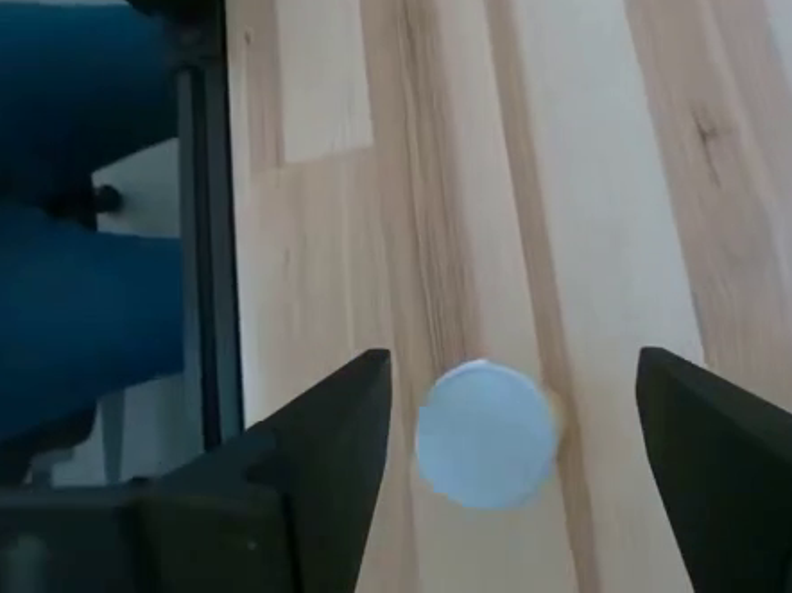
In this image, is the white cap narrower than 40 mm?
yes

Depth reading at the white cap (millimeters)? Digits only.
108

